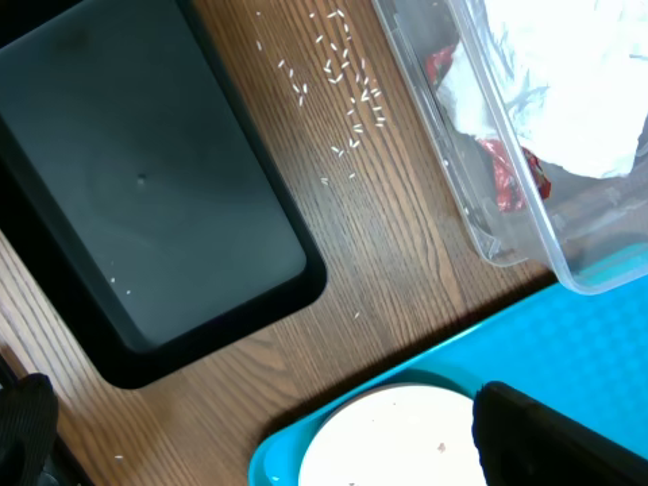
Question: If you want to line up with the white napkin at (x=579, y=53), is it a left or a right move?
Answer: Right.

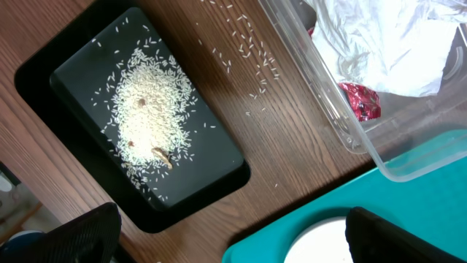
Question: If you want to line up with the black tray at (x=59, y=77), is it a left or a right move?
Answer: Left.

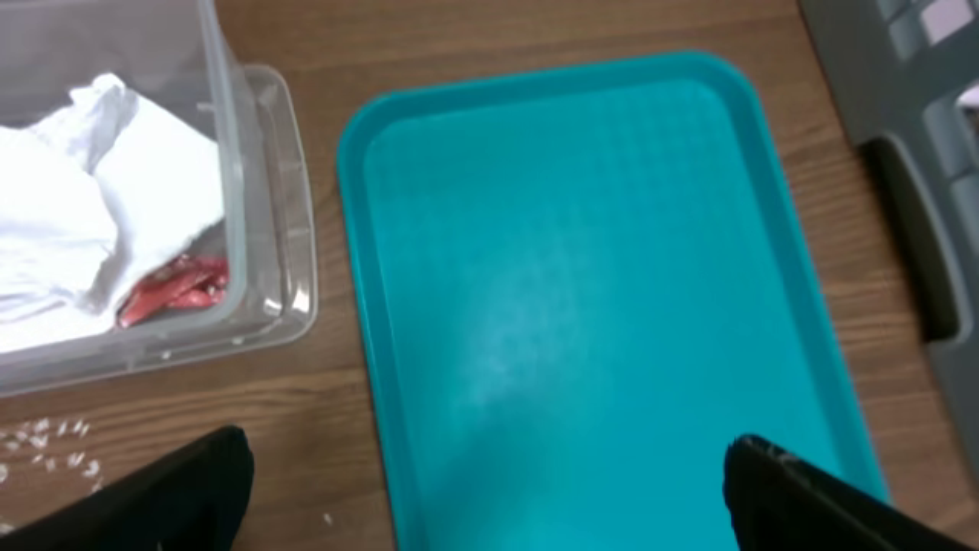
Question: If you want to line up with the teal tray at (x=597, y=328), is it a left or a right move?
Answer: Right.

